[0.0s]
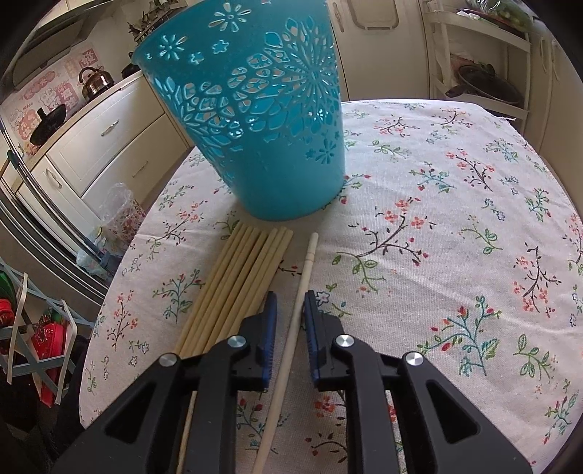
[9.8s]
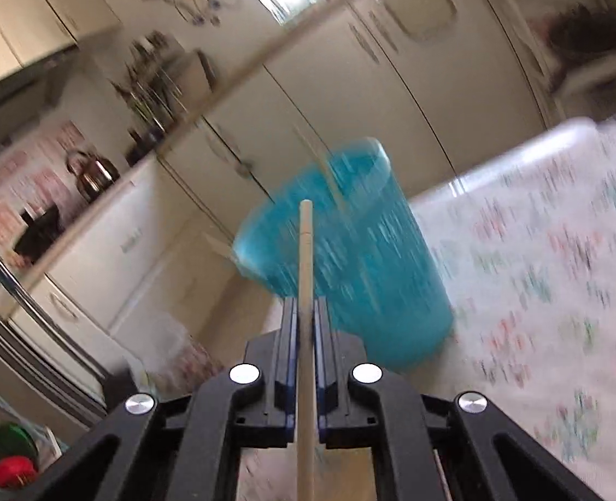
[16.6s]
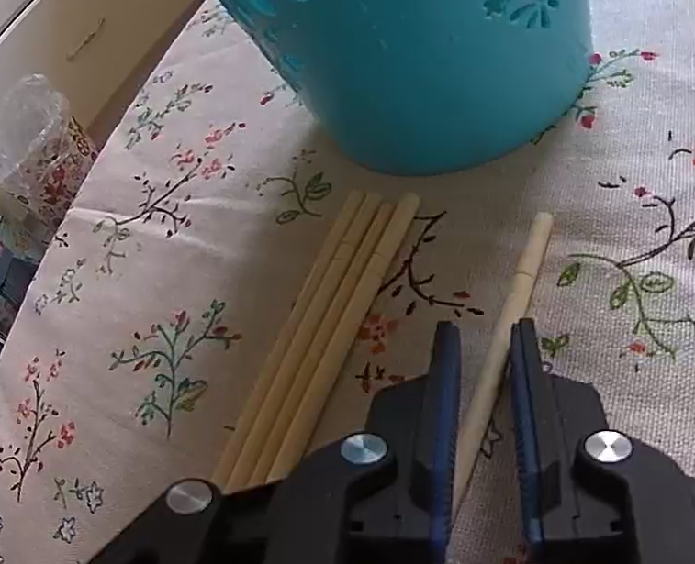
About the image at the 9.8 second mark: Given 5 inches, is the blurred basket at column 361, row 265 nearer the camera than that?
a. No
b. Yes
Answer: a.
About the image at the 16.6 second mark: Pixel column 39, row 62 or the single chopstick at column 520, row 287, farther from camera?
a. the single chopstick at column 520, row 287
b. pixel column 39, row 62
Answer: b.
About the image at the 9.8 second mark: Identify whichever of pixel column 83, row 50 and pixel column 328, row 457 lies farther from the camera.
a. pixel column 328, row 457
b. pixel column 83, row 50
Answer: b.
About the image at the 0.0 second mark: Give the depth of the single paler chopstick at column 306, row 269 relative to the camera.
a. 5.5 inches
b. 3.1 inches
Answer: a.
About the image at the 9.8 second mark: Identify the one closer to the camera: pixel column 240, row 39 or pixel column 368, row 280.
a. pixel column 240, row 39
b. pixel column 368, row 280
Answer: b.
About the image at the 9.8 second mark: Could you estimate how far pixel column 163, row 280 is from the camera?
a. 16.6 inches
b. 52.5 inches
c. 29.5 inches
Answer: b.
